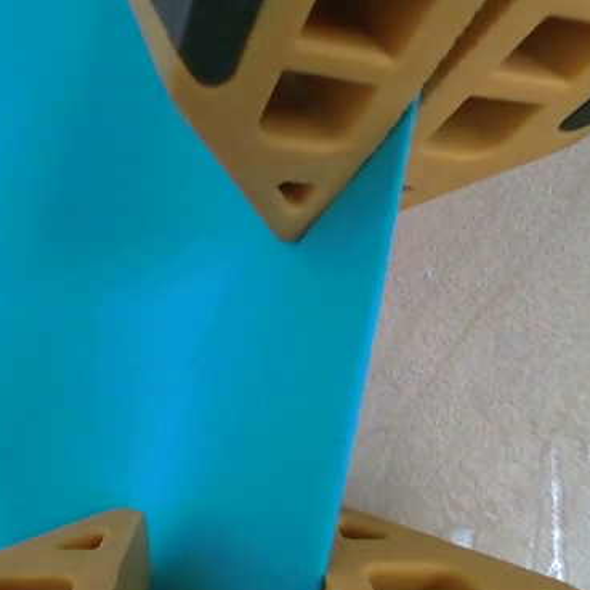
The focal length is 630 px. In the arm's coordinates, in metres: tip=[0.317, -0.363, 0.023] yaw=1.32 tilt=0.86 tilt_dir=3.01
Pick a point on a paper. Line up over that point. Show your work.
Paper: at (162, 358)
Spot straight below the gripper: (216, 530)
Offset right in the picture ≈ -0.010 m
Offset up in the picture ≈ 0.027 m
Picture right, in the arm's axes = (cos(yaw), sin(yaw)) = (cos(1.32), sin(1.32)) = (0.248, 0.969)
Picture up, in the arm's axes = (-sin(yaw), cos(yaw)) = (-0.969, 0.248)
Move = offset right × picture right + offset up × picture up = -0.010 × (0.248, 0.969) + 0.027 × (-0.969, 0.248) = (-0.029, -0.003) m
Goal = tip + move = (0.317, -0.363) + (-0.029, -0.003) = (0.288, -0.366) m
Distance to move = √((-0.029)² + (-0.003)²) = 0.029 m
Lined up to begin with (within 0.02 m)? 0.029 ≥ 0.02, so no
